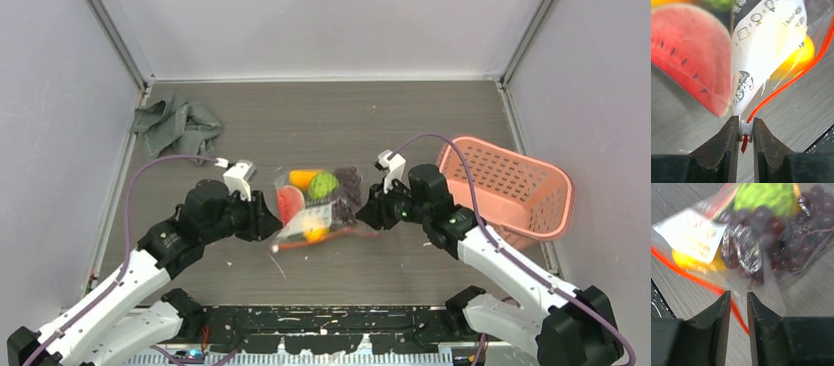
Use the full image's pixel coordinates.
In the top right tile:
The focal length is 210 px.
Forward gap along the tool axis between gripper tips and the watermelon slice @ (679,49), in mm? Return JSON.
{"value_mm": 91}
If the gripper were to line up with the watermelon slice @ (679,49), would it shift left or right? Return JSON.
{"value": "left"}
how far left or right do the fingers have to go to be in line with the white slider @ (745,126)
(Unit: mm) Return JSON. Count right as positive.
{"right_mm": 1}
